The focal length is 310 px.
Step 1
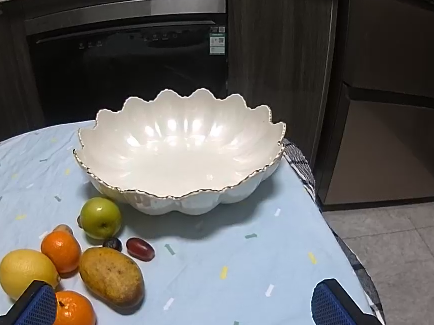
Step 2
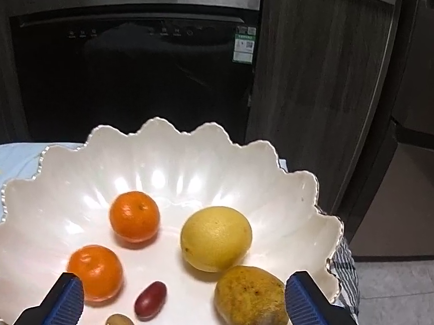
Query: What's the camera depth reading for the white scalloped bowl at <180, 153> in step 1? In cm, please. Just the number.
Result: 47.8
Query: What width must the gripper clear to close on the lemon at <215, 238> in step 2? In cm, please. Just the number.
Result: 5.7
